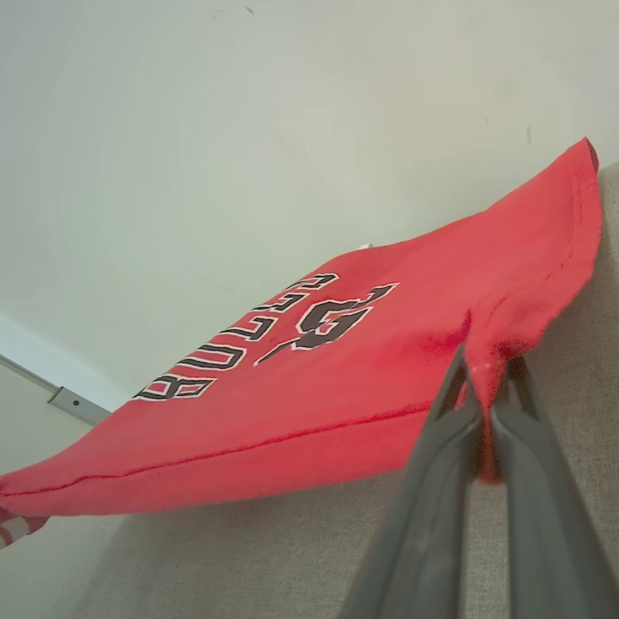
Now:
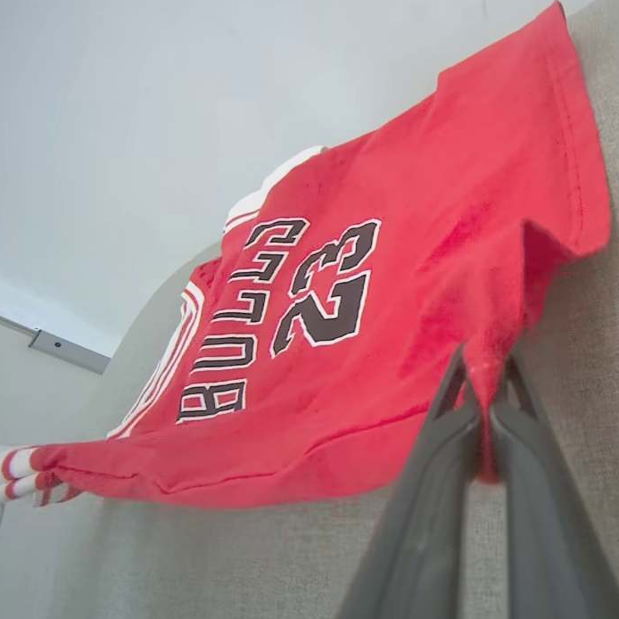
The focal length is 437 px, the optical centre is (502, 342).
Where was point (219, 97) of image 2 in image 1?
[271, 202]
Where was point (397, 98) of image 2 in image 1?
[440, 214]
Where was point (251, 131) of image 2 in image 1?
[297, 233]
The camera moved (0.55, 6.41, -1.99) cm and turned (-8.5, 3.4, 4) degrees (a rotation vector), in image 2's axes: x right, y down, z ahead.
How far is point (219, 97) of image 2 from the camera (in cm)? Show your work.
In image 1: (271, 202)
Lens distortion: too large to triangulate
Depth ≈ 51.8 cm
